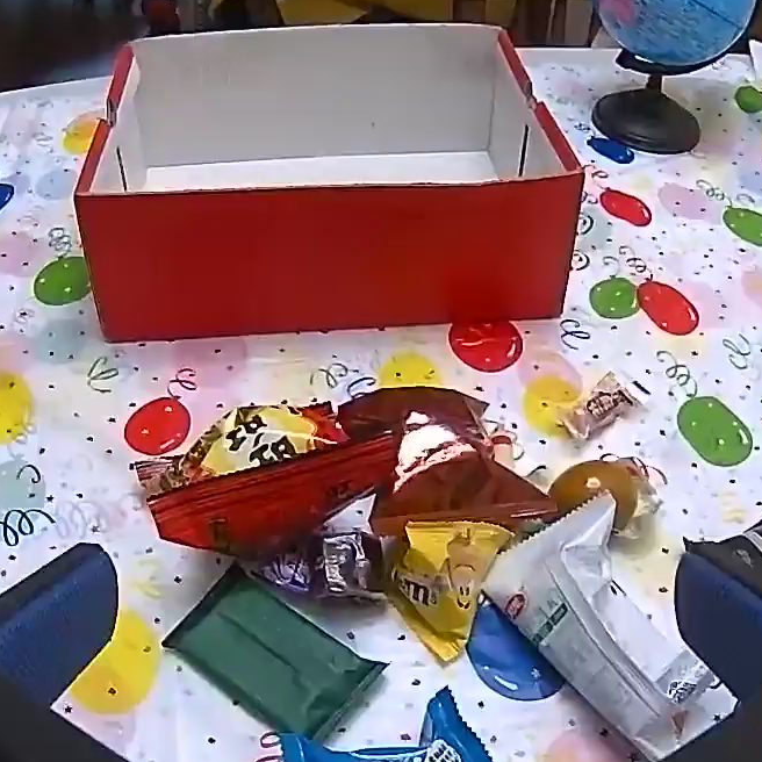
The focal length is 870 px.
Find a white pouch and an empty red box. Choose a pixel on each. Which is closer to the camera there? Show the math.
White pouch: at (599, 627), depth ≈ 32.8 cm
Empty red box: at (332, 256), depth ≈ 47.2 cm
Comparison: 32.8 < 47.2
Closer: white pouch
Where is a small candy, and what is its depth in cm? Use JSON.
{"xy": [599, 407], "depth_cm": 45.9}
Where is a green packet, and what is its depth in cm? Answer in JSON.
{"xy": [274, 651], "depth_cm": 35.1}
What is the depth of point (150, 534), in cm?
40.2
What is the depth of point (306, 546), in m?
0.384
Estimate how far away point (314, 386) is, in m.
0.481
